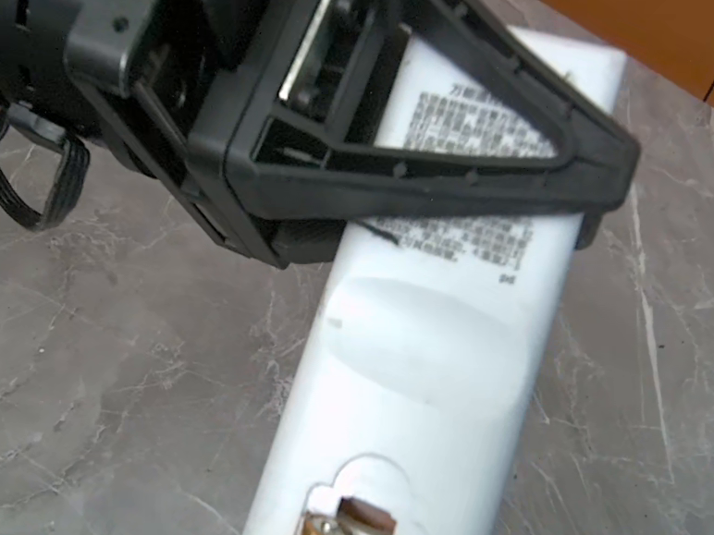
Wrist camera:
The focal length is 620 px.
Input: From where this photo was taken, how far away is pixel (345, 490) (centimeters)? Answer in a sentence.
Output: From the viewpoint of this photo, pixel (345, 490) is 12.6 cm away.
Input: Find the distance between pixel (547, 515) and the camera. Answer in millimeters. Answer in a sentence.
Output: The range from the camera to pixel (547, 515) is 335 mm.
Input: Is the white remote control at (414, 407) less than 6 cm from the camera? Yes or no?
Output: no
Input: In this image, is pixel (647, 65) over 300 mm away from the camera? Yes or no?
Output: yes
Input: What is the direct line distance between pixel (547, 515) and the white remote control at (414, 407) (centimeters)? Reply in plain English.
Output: Straight-line distance, pixel (547, 515) to the white remote control at (414, 407): 24.4 cm.
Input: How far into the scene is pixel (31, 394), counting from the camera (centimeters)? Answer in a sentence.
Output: Along the camera's viewing axis, pixel (31, 394) is 34.5 cm out.
